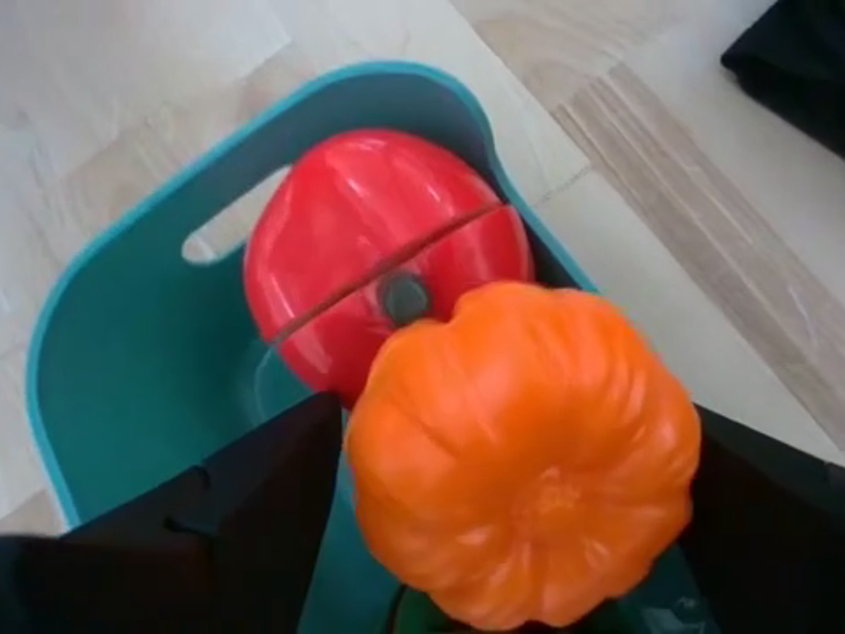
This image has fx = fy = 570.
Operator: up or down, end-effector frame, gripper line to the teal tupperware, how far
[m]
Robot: Up by 0.001 meters.
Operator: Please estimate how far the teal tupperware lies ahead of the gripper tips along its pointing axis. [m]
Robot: Around 0.017 meters.
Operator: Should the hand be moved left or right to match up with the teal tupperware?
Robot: Left.
